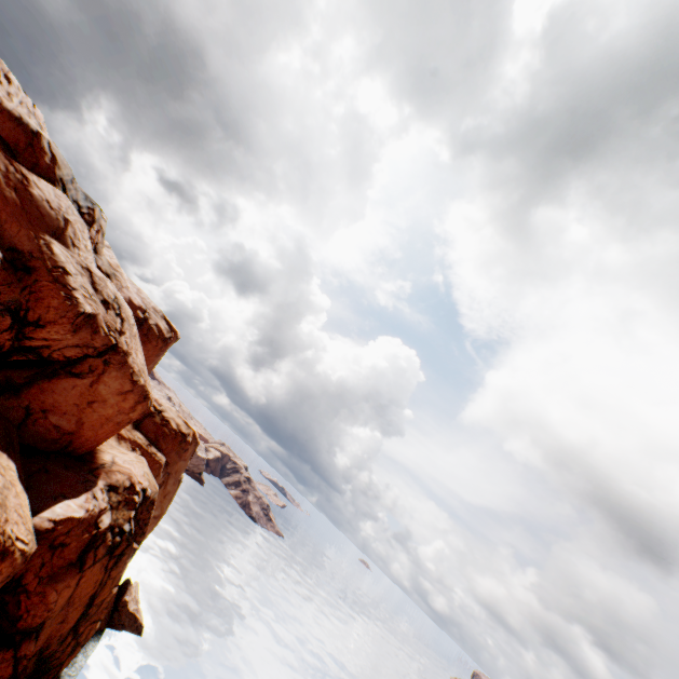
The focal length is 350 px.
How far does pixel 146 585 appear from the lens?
49.5 metres

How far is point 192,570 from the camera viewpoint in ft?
209

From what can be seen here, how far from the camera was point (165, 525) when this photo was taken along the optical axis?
70874 mm

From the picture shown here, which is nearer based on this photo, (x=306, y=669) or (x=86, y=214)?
(x=86, y=214)

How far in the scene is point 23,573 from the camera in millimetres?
21351

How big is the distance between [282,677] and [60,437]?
2264 inches

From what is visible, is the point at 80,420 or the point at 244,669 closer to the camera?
the point at 80,420

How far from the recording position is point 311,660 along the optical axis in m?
70.4

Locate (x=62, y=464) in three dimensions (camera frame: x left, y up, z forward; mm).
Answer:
(22199, -10023, 27308)

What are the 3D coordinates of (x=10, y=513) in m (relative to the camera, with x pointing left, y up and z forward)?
(17.85, -9.42, 18.46)

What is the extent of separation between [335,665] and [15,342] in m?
93.6

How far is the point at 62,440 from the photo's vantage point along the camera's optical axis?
27.8 meters

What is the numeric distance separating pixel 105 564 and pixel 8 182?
28805 mm

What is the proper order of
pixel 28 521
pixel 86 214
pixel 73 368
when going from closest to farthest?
pixel 28 521 < pixel 73 368 < pixel 86 214

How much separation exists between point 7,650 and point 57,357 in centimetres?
1840

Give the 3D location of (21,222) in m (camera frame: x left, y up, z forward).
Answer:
(21.58, 7.86, 23.20)

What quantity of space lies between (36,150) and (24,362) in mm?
15830

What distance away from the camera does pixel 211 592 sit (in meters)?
62.1

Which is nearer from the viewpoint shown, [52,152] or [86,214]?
[52,152]

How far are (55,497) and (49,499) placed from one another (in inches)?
16.7

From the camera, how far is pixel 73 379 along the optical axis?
27.1 meters

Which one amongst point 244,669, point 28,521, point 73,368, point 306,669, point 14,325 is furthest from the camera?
point 306,669

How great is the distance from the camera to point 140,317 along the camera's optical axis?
36.4 meters
